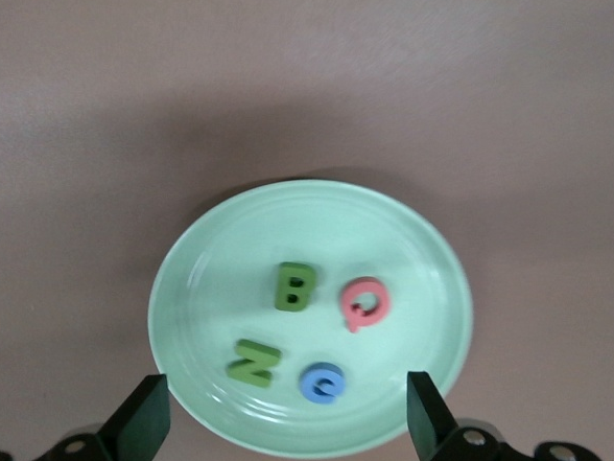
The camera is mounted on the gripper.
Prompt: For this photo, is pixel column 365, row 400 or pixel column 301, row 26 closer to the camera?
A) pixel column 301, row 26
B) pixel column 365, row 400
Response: A)

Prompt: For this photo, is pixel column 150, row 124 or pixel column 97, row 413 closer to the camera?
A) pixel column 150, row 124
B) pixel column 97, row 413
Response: A)

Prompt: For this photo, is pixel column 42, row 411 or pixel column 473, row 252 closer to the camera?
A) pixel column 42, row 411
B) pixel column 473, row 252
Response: B)

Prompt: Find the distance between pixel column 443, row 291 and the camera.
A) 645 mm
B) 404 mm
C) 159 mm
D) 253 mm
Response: D)

